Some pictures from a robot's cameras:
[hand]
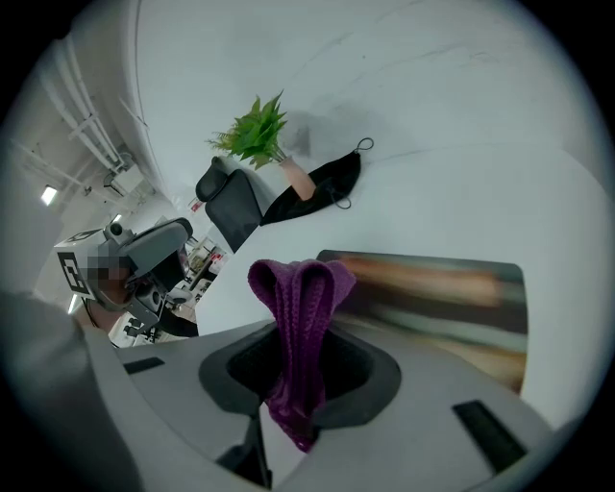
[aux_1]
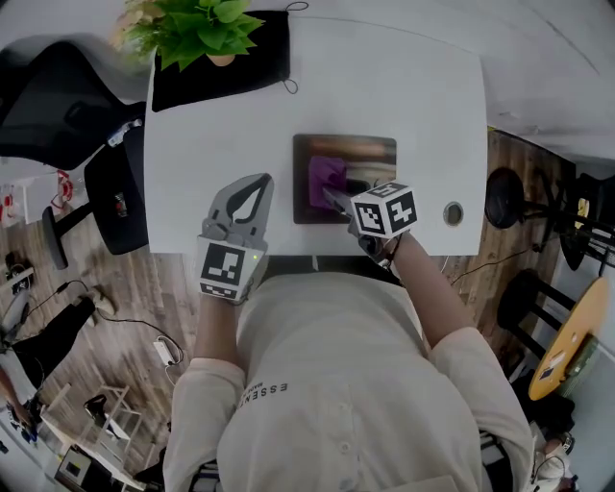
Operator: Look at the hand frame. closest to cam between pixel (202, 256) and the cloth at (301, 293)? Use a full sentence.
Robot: Of pixel (202, 256) and the cloth at (301, 293), nearest the camera position is the cloth at (301, 293).
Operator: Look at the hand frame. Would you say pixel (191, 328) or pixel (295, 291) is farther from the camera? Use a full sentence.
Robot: Looking at pixel (191, 328) and pixel (295, 291), the one further back is pixel (191, 328).
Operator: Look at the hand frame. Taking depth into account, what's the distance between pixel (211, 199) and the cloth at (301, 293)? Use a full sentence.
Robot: Pixel (211, 199) and the cloth at (301, 293) are 103.9 cm apart.
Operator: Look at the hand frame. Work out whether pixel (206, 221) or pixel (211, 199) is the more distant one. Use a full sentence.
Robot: Ranking pixel (206, 221) and pixel (211, 199) by depth, the farther comes out as pixel (206, 221).
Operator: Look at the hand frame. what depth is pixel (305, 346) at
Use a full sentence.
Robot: Relative to the camera, pixel (305, 346) sits at a depth of 7.6 cm.
